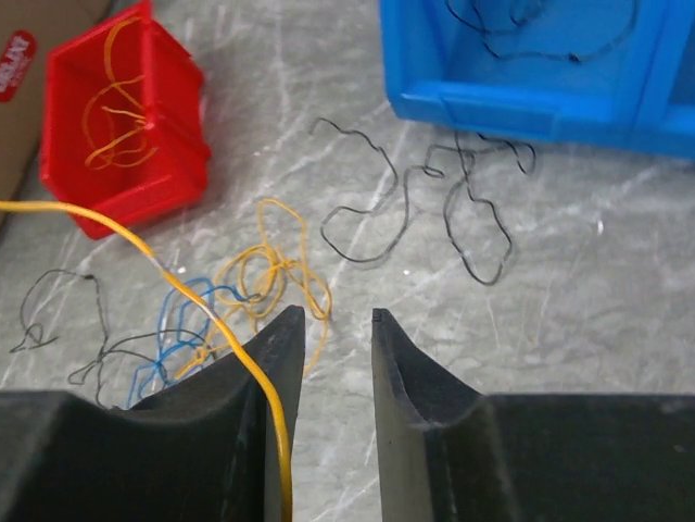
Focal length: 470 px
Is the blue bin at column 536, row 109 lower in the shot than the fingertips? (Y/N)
N.

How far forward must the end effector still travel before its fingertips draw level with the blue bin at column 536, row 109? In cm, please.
Around 16.9 cm forward.

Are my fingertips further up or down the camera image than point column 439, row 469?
The fingertips are further up in the camera image.

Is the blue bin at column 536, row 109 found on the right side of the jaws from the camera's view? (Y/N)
Y

